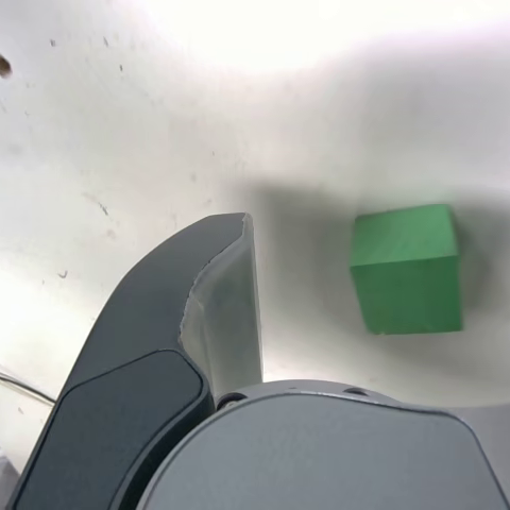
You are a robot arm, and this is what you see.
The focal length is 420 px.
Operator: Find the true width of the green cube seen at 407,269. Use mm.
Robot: 40 millimeters.
